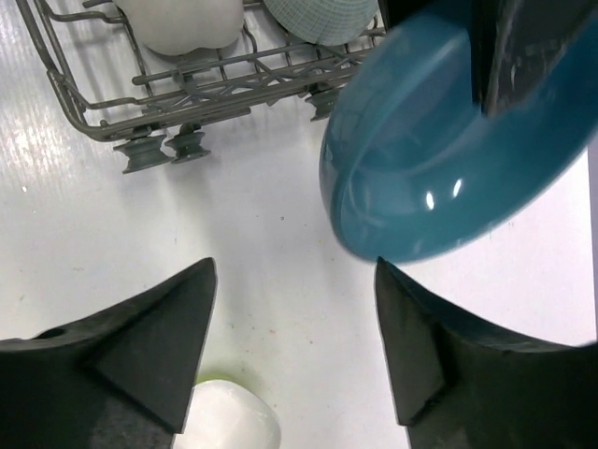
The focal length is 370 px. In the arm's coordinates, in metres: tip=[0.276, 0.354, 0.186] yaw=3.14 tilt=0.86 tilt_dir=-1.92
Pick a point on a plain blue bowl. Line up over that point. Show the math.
Plain blue bowl: pixel (420, 173)
Going straight down, the gripper lands at: (228, 228)
Error right in the picture: about 0.068 m
Error up in the picture: about 0.039 m
Picture right, in the arm's axes = (cos(yaw), sin(yaw)) = (cos(3.14), sin(3.14)) = (-1.000, 0.002)
Picture up, in the arm's axes = (-sin(yaw), cos(yaw)) = (-0.002, -1.000)
Move = error right * picture right + error up * picture up = 0.068 * (-1.000, 0.002) + 0.039 * (-0.002, -1.000) = (-0.068, -0.039) m
New position = tip + move = (0.276, 0.354) + (-0.068, -0.039) = (0.208, 0.315) m
Distance to move = sqrt((-0.068)^2 + (-0.039)^2) = 0.078 m
Lined up before the move (within 0.02 m)? 0.078 >= 0.02, so no
